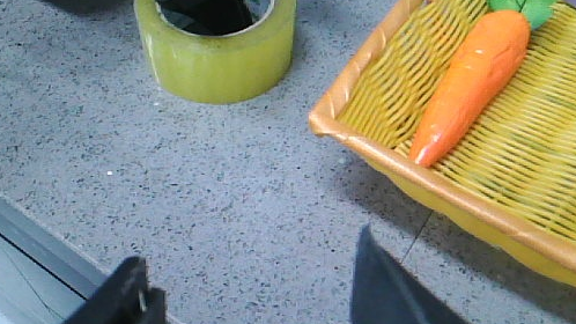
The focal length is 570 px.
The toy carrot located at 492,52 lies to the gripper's right.
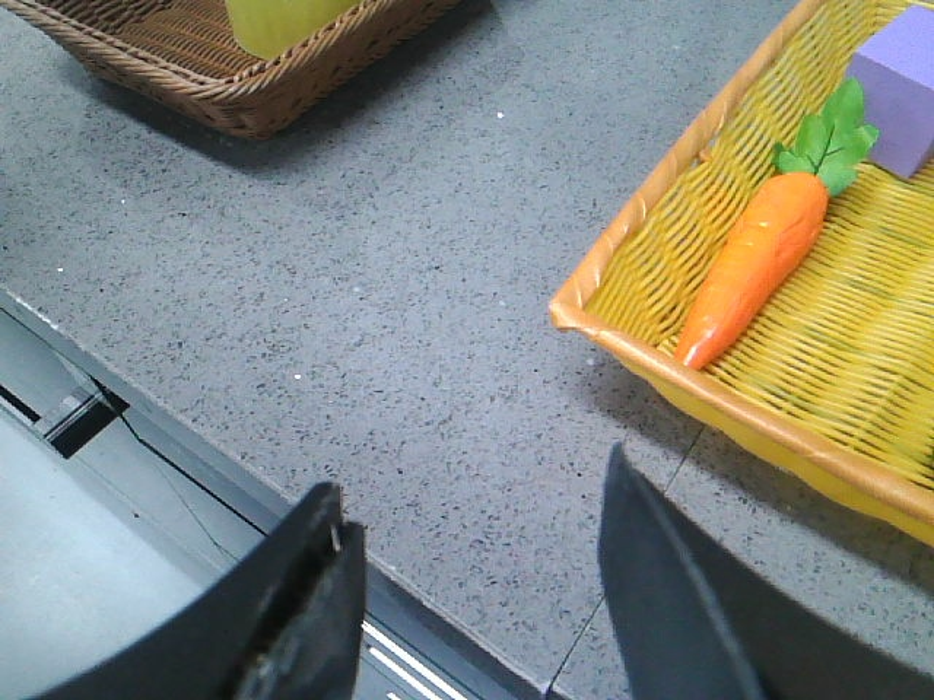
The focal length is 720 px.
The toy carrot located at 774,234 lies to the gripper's right.
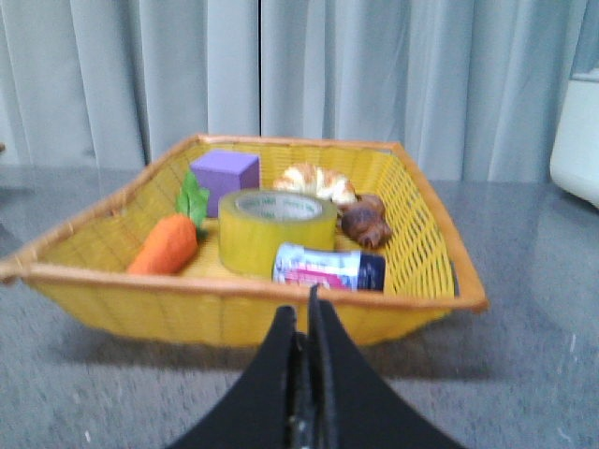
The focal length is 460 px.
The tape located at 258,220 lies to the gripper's left.
